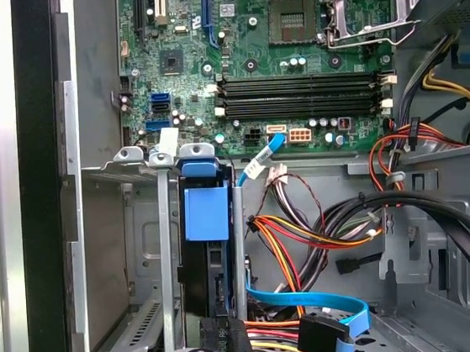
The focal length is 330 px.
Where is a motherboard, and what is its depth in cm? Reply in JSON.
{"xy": [235, 73], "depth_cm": 30.0}
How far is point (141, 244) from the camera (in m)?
0.323
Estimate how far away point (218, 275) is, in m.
0.170
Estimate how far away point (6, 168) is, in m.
0.333
